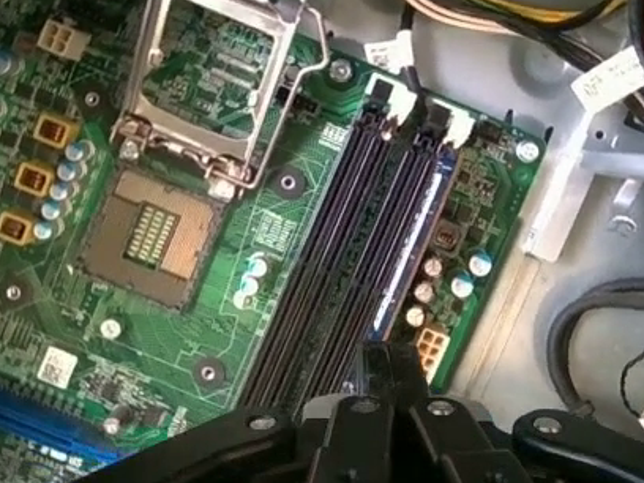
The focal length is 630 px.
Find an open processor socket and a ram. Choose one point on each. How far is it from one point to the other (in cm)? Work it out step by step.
Open processor socket: at (163, 234), depth ≈ 22.2 cm
Ram: at (422, 218), depth ≈ 20.5 cm
Offset in the image plane ≈ 9.0 cm
Depth offset = 22.2 - 20.5 = 1.7 cm
Straight-line distance = sqrt(offset in the image plane^2 + depth offset^2) = sqrt(9.0^2 + 1.7^2) = 9.2 cm
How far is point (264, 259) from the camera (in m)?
0.216
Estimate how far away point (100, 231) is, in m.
0.219
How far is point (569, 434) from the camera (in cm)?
10.4
